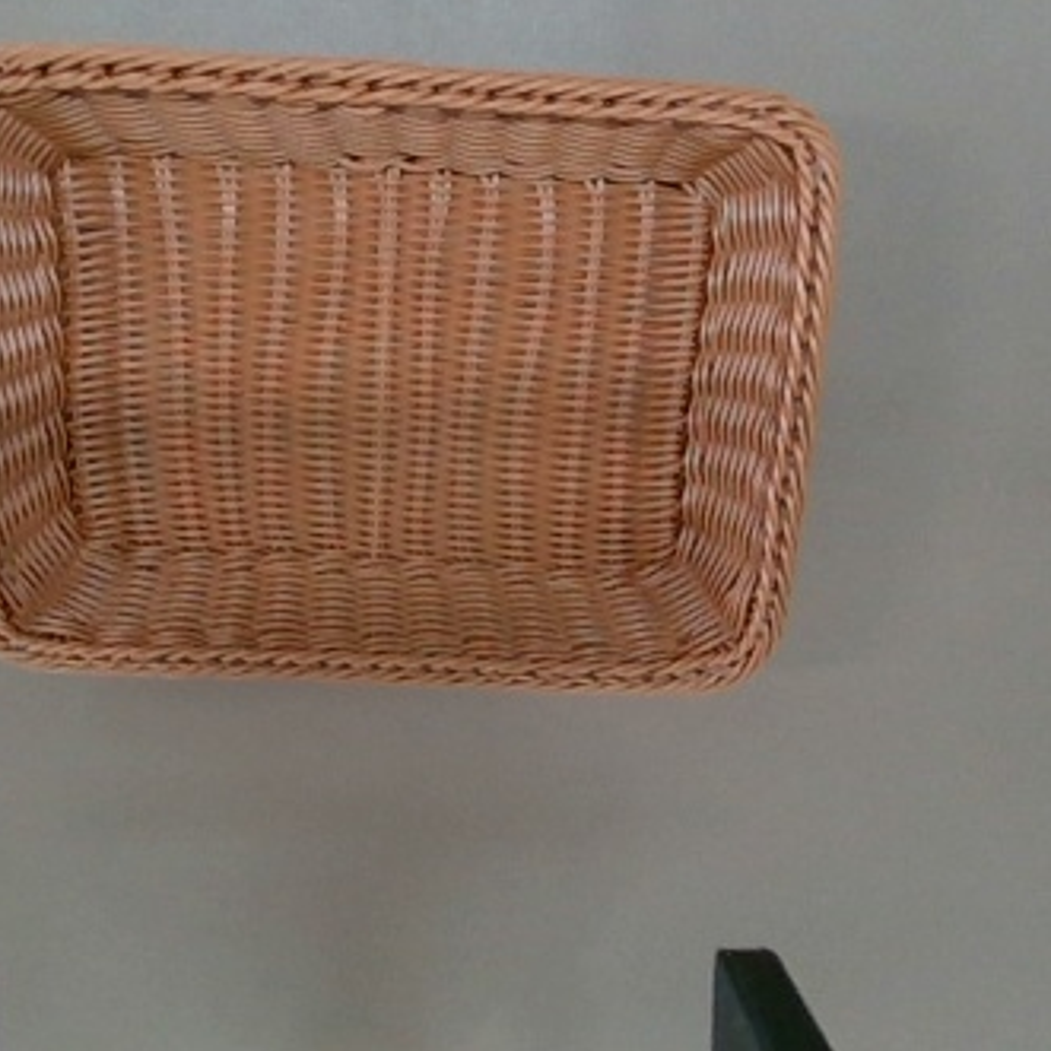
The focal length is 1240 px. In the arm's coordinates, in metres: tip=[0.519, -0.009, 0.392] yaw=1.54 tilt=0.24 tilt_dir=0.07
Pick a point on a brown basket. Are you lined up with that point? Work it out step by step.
Brown basket: pixel (347, 369)
Going straight down, the gripper lands at: (384, 367)
Error right in the picture ≈ -0.016 m
Error up in the picture ≈ -0.001 m
Picture right, in the arm's axes = (cos(yaw), sin(yaw)) = (cos(1.54), sin(1.54)) = (0.031, 1.000)
Picture up, in the arm's axes = (-sin(yaw), cos(yaw)) = (-1.000, 0.031)
Move = error right × picture right + error up × picture up = -0.016 × (0.031, 1.000) + (-0.001) × (-1.000, 0.031) = (0.001, -0.016) m
Target = tip + move = (0.519, -0.009) + (0.001, -0.016) = (0.520, -0.025) m
Distance to move = √(0.001² + (-0.016)²) = 0.016 m
Lined up (within 0.02 m)? 0.016 < 0.02, so yes
